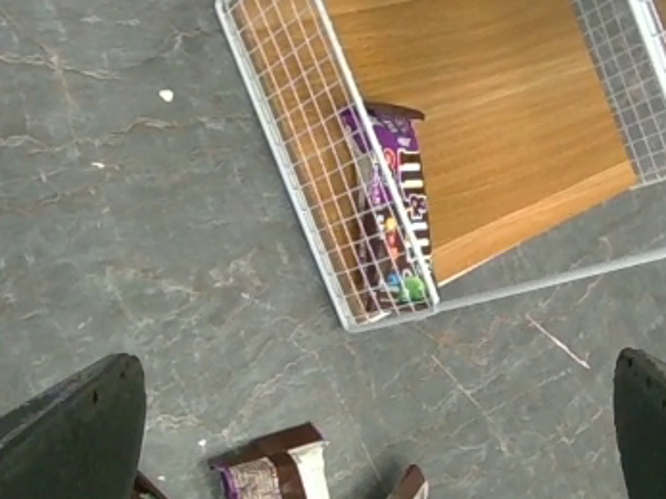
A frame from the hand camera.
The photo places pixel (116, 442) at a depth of 134mm.
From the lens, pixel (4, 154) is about 389mm away.
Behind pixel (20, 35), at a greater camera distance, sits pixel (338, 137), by 65mm.
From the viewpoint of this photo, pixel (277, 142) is 466mm away.
